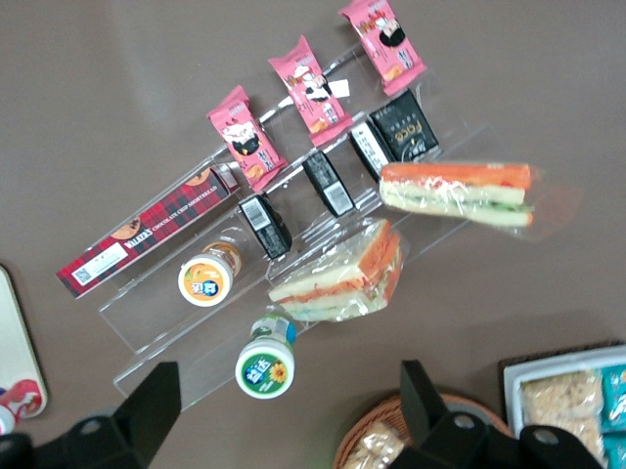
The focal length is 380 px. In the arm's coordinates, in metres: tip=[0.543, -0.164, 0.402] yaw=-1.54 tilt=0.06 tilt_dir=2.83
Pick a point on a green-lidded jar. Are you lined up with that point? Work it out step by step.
Green-lidded jar: at (265, 363)
Going straight down, the gripper lands at: (317, 221)
Offset right in the picture: about -0.044 m
Offset up in the picture: about -0.102 m
Picture right, in the arm's axes = (cos(yaw), sin(yaw)) = (cos(-1.54), sin(-1.54)) = (0.031, -1.000)
Picture up, in the arm's axes = (-sin(yaw), cos(yaw)) = (1.000, 0.031)
Move = offset right * picture right + offset up * picture up = -0.044 * (0.031, -1.000) + (-0.102) * (1.000, 0.031) = (-0.103, 0.041) m
Target = tip + move = (0.543, -0.164) + (-0.103, 0.041) = (0.440, -0.123) m
Distance to move = sqrt((-0.103)^2 + 0.041^2) = 0.111 m
Lined up (within 0.02 m)? 0.111 >= 0.02, so no
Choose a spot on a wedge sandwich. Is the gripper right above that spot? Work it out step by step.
Wedge sandwich: at (337, 273)
Going straight down, the gripper lands at: (317, 221)
Offset right in the picture: about 0.024 m
Offset up in the picture: about -0.012 m
Picture right, in the arm's axes = (cos(yaw), sin(yaw)) = (cos(-1.54), sin(-1.54)) = (0.031, -1.000)
Picture up, in the arm's axes = (-sin(yaw), cos(yaw)) = (1.000, 0.031)
Move = offset right * picture right + offset up * picture up = 0.024 * (0.031, -1.000) + (-0.012) * (1.000, 0.031) = (-0.011, -0.024) m
Target = tip + move = (0.543, -0.164) + (-0.011, -0.024) = (0.532, -0.188) m
Distance to move = sqrt((-0.011)^2 + (-0.024)^2) = 0.026 m
Lined up (within 0.02 m)? 0.026 >= 0.02, so no
